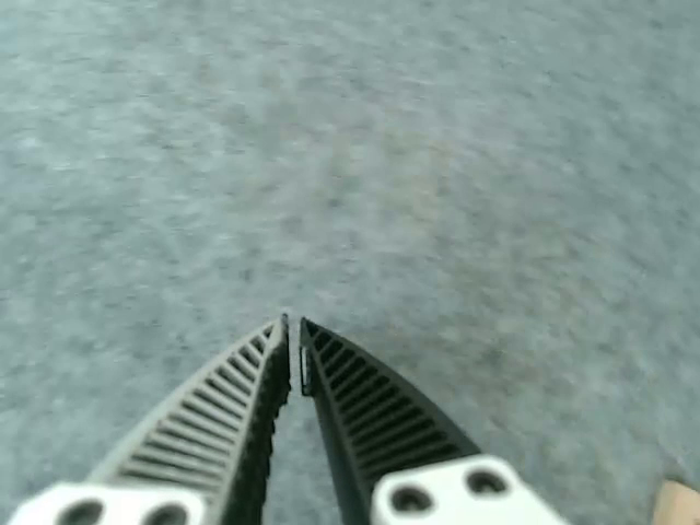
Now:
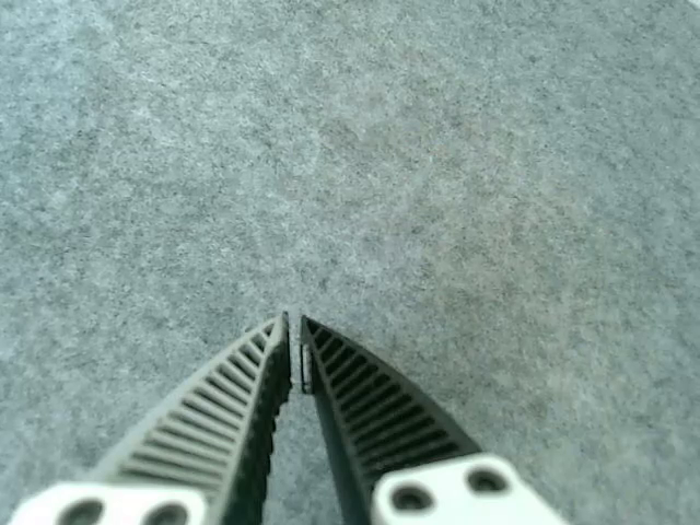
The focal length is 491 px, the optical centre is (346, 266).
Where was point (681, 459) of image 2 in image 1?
[651, 386]
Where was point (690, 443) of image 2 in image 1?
[658, 368]
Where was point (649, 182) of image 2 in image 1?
[572, 112]
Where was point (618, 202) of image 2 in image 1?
[543, 140]
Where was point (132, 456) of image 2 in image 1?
on the gripper
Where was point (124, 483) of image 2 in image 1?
on the gripper
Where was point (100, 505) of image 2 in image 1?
on the gripper
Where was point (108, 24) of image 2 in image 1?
out of view
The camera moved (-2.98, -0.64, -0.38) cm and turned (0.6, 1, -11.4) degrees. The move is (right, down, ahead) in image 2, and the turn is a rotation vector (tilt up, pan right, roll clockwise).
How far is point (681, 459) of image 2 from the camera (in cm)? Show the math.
In image 1: (651, 386)
Lens distortion: small
With the camera's turn undone = (651, 386) rotated by (-0.6, -1, 11.4) degrees = (610, 447)
Shift in x = 610 - 681 = -71 px
Pixels from centre = 610 - 346 = 264 px
Depth = (focal length * move right - pixels from centre * move ahead) / shift = (491 * (-2.98) - 264 * (-0.38)) / (-71) = (-1463.18 - (-100.32)) / (-71) = -1362.86 / (-71) = 19.2 cm
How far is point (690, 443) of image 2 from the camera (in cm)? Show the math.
In image 1: (658, 368)
Lens distortion: small
With the camera's turn undone = (658, 368) rotated by (-0.6, -1, 11.4) degrees = (621, 431)
Shift in x = 621 - 690 = -69 px
Pixels from centre = 621 - 346 = 275 px
Depth = (focal length * move right - pixels from centre * move ahead) / shift = (491 * (-2.98) - 275 * (-0.38)) / (-69) = (-1463.18 - (-104.5)) / (-69) = -1358.68 / (-69) = 19.7 cm
